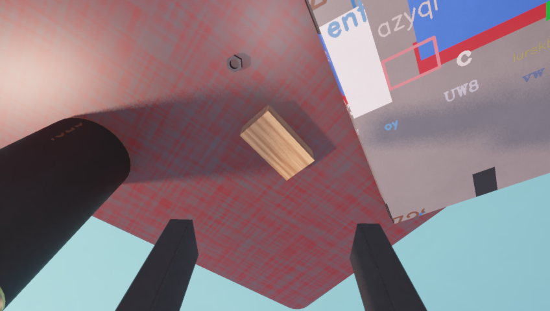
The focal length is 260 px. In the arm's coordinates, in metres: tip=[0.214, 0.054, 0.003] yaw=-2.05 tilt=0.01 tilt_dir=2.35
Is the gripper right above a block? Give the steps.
Block: at (277, 142)
Spot straight below the gripper: (276, 153)
Error right in the image ~ 0.000 m
Error up in the image ~ 0.008 m
Image right, in the arm's axes = (cos(yaw), sin(yaw)) = (cos(-2.05), sin(-2.05)) = (-0.461, -0.887)
Image up, in the arm's axes = (-sin(yaw), cos(yaw)) = (0.887, -0.461)
Move = error right * image right + error up * image up = 0.000 * (-0.461, -0.887) + 0.008 * (0.887, -0.461) = (0.007, -0.004) m
New position = tip + move = (0.214, 0.054) + (0.007, -0.004) = (0.221, 0.050) m
Distance to move = sqrt(0.007**2 + (-0.004)**2) = 0.008 m
Lined up (within 0.02 m)? 0.008 < 0.02, so yes
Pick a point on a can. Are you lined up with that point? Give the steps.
Can: at (52, 194)
Spot straight below the gripper: (276, 153)
Error right in the image ~ -0.124 m
Error up in the image ~ 0.001 m
Image right, in the arm's axes = (cos(yaw), sin(yaw)) = (cos(-2.05), sin(-2.05)) = (-0.461, -0.887)
Image up, in the arm's axes = (-sin(yaw), cos(yaw)) = (0.887, -0.461)
Move = error right * image right + error up * image up = -0.124 * (-0.461, -0.887) + 0.001 * (0.887, -0.461) = (0.058, 0.110) m
New position = tip + move = (0.214, 0.054) + (0.058, 0.110) = (0.272, 0.164) m
Distance to move = sqrt(0.058**2 + 0.110**2) = 0.124 m
Lined up (within 0.02 m)? 0.124 >= 0.02, so no
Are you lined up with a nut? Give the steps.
Nut: at (230, 66)
Spot straight below the gripper: (276, 153)
Error right in the image ~ -0.033 m
Error up in the image ~ 0.059 m
Image right, in the arm's axes = (cos(yaw), sin(yaw)) = (cos(-2.05), sin(-2.05)) = (-0.461, -0.887)
Image up, in the arm's axes = (-sin(yaw), cos(yaw)) = (0.887, -0.461)
Move = error right * image right + error up * image up = -0.033 * (-0.461, -0.887) + 0.059 * (0.887, -0.461) = (0.068, 0.002) m
New position = tip + move = (0.214, 0.054) + (0.068, 0.002) = (0.282, 0.056) m
Distance to move = sqrt(0.068**2 + 0.002**2) = 0.068 m
Lined up (within 0.02 m)? 0.068 >= 0.02, so no
